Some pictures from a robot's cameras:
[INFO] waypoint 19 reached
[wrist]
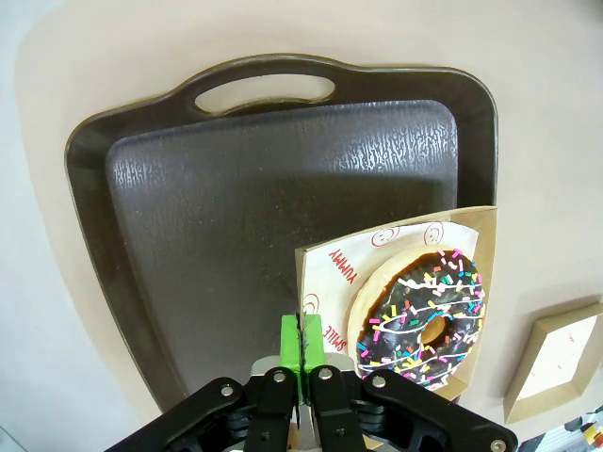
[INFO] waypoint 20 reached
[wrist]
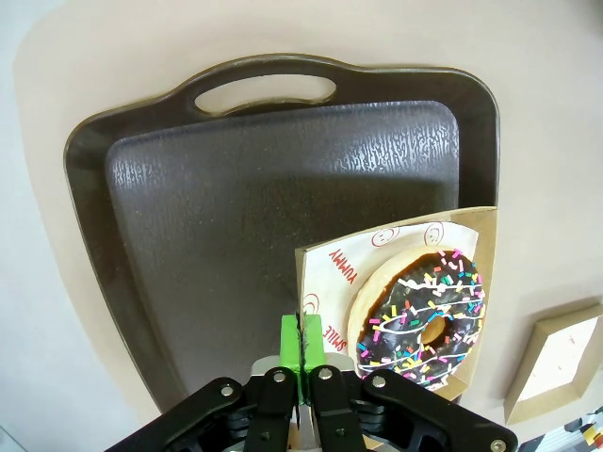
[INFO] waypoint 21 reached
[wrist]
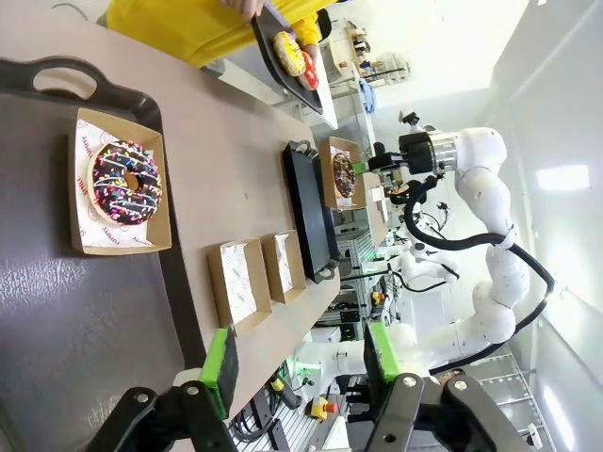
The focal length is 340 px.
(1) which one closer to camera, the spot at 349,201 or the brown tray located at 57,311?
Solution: the brown tray located at 57,311
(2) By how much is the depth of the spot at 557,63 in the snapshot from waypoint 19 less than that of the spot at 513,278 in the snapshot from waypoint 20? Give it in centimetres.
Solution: 6.6 centimetres
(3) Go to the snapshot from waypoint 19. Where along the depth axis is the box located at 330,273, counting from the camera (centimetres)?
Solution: 15.4 centimetres
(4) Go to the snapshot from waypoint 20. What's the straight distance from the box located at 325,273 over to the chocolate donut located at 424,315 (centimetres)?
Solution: 6.0 centimetres
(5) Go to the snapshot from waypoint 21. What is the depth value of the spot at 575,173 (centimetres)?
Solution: 225.0 centimetres
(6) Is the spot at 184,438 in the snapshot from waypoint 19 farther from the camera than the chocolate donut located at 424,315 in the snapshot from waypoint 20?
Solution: no
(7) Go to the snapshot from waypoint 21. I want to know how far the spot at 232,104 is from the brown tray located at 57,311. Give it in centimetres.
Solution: 52.9 centimetres
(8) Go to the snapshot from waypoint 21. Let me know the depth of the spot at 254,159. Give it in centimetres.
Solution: 71.5 centimetres
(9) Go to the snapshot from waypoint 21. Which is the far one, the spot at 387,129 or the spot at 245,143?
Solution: the spot at 387,129
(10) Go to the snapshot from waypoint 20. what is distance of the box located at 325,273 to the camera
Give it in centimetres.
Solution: 15.2 centimetres
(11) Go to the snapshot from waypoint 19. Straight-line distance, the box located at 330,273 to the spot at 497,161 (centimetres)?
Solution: 13.3 centimetres
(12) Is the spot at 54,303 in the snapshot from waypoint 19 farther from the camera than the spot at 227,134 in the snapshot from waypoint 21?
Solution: no
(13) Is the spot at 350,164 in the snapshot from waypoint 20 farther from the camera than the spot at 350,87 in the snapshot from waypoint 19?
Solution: yes
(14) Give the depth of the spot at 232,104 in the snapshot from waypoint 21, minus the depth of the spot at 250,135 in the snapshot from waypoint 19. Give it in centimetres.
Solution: 44.2 centimetres
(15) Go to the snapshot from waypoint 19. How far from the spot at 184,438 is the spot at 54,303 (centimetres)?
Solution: 29.5 centimetres
